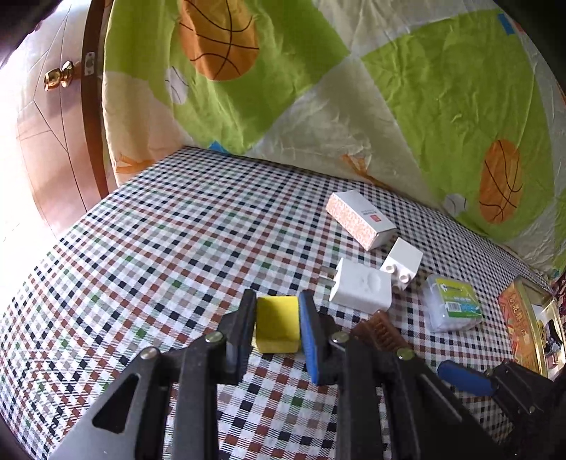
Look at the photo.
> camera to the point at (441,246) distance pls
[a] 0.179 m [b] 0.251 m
[b] 0.251 m
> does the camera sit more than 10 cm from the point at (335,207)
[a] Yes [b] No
[a] Yes
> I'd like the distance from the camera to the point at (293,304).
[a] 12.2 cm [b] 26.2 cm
[a] 12.2 cm
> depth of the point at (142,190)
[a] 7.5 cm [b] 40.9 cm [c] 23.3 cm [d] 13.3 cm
[c] 23.3 cm
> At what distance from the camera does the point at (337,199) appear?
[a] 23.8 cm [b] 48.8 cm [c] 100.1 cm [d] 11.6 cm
[a] 23.8 cm
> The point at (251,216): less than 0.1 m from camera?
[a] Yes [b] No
[b] No
